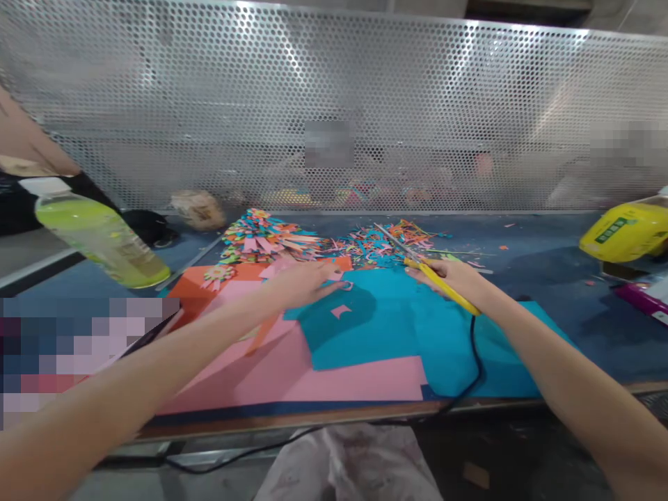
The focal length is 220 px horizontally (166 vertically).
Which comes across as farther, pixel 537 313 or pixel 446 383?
pixel 537 313

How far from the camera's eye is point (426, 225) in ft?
1.898

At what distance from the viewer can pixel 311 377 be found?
24.8 cm

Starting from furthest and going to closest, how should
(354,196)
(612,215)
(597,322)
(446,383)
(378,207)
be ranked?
(354,196), (378,207), (612,215), (597,322), (446,383)

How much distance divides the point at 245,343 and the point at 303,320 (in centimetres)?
7.6

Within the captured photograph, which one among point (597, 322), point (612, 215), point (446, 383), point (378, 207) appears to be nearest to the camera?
point (446, 383)

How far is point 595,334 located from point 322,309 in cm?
39.6

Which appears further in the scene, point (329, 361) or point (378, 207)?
point (378, 207)

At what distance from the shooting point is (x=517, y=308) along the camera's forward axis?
199mm

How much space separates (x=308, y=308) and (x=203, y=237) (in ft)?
1.363

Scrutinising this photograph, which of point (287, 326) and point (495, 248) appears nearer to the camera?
point (287, 326)

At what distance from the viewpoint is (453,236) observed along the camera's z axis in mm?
520

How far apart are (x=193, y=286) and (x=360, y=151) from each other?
103.3 centimetres

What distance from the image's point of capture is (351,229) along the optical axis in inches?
22.61

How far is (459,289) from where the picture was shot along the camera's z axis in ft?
0.757

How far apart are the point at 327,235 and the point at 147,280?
1.114 feet

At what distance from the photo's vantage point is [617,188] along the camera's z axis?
2.477 feet

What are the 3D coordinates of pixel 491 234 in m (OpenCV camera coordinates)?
(0.422, -0.058, 0.521)

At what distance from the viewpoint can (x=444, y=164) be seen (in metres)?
1.006

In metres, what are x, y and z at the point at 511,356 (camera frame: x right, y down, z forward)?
(0.220, 0.176, 0.235)

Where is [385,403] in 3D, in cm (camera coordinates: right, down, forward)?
(5.3, 20.6, 21.3)

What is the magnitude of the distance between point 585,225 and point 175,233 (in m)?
1.118

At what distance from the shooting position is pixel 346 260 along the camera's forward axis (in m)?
0.447
